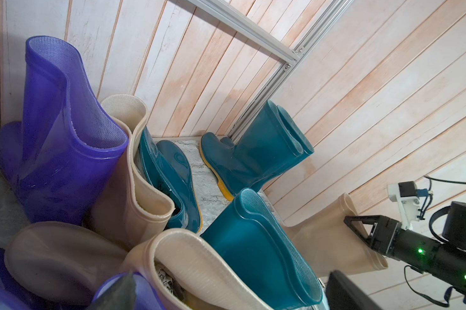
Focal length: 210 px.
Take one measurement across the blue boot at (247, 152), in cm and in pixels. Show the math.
Physical size ≈ 27.4 cm
Edge pixels: (214, 172), (295, 125)
Apparent size = √((295 - 214)² + (172 - 125)²) = 94 px
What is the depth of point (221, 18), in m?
0.452
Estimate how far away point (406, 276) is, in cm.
62.4
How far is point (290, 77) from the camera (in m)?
0.762
